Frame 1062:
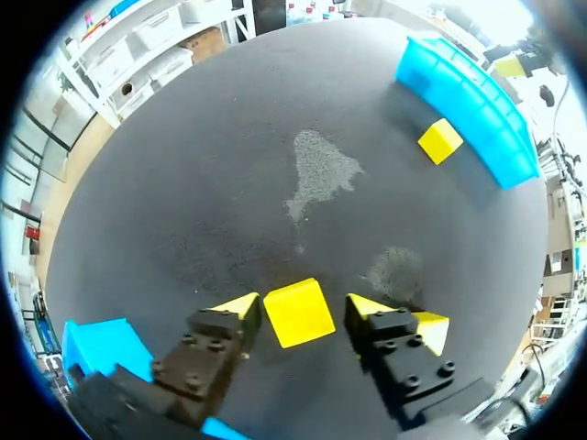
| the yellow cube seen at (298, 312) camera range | 92 mm. |
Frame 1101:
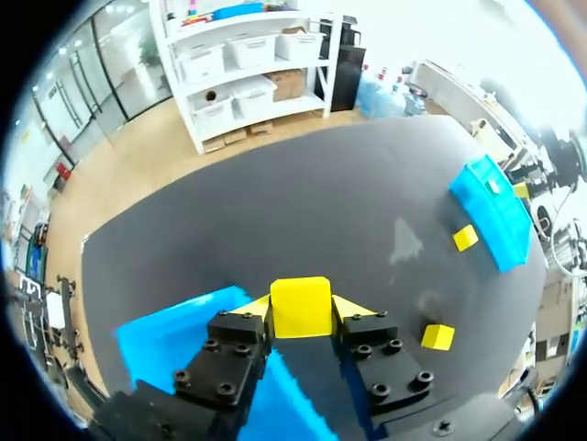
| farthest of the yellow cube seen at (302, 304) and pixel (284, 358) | Pixel (284, 358). |
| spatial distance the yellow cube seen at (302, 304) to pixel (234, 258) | 156 mm. |
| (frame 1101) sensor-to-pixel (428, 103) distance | 1909 mm. |
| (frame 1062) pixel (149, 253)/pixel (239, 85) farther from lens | Pixel (239, 85). |
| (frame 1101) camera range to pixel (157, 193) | 270 mm. |
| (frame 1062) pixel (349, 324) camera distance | 96 mm. |
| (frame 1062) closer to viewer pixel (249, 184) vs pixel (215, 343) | Pixel (215, 343). |
